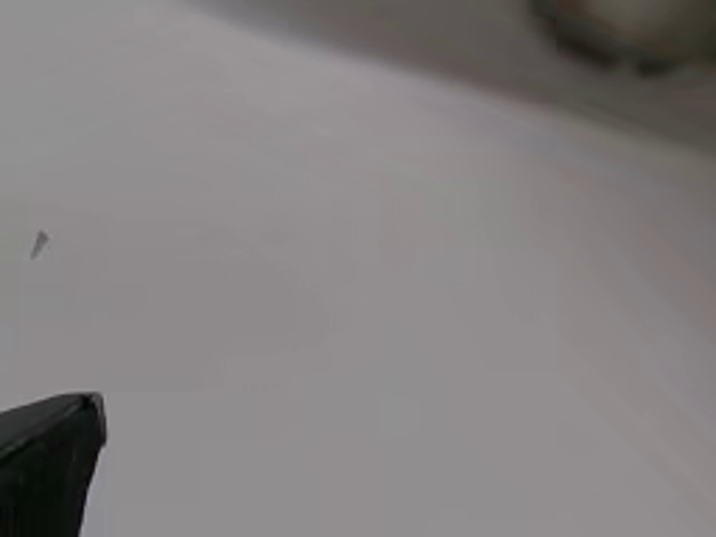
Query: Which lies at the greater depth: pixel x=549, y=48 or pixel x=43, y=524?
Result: pixel x=549, y=48
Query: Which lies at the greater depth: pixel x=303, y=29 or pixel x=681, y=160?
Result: pixel x=303, y=29
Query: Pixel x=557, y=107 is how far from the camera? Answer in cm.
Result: 24.9
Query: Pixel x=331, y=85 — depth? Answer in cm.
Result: 26.0
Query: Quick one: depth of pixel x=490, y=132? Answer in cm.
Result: 24.6
